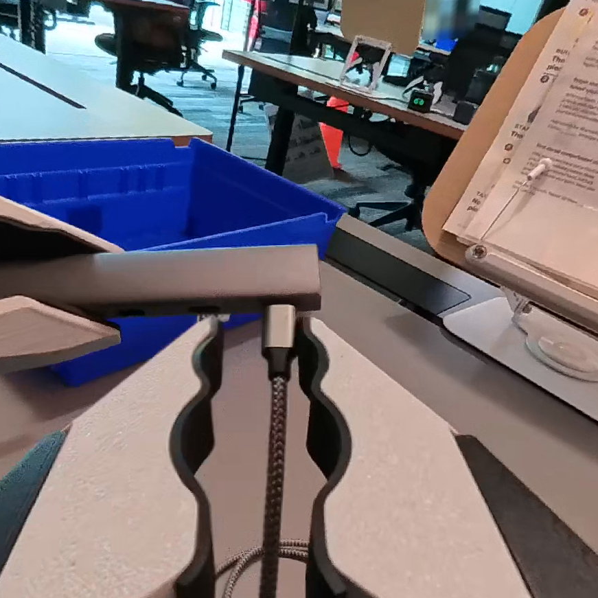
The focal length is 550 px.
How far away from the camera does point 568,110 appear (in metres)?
0.508

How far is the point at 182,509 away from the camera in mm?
75

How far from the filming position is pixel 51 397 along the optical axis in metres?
0.359

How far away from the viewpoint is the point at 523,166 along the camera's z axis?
1.679 feet

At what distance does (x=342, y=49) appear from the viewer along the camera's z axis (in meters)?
4.833

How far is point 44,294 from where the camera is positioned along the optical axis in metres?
0.153

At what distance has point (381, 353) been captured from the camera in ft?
1.701

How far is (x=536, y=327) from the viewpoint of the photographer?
0.630 meters

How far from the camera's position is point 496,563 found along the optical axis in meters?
0.070
